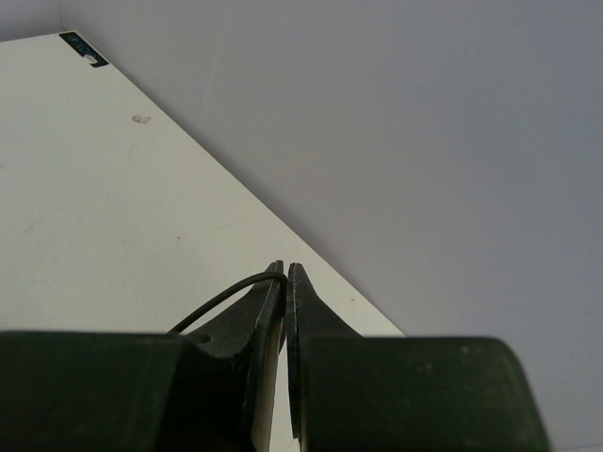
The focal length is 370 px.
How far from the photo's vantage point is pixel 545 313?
471 millimetres

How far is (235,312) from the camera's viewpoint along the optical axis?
93mm

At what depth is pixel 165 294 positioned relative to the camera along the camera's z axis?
52.2cm

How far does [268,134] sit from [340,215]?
0.178 metres

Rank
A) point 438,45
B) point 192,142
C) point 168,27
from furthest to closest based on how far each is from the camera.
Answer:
point 192,142
point 168,27
point 438,45

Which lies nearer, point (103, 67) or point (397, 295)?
point (397, 295)

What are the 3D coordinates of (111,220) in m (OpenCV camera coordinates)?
(-0.286, -0.016, 0.552)

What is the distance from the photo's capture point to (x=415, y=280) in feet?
1.877

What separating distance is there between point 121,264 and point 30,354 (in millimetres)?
542

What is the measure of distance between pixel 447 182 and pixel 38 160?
600mm

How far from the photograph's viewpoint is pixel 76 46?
72.7 cm

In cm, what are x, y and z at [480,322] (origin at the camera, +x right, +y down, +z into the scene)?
(26.3, 13.4, 54.0)

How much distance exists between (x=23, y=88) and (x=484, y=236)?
0.770m

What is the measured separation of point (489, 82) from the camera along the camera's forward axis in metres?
0.380

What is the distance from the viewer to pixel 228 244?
1.984 ft

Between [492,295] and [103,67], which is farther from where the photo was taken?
[103,67]

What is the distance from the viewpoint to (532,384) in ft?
1.769
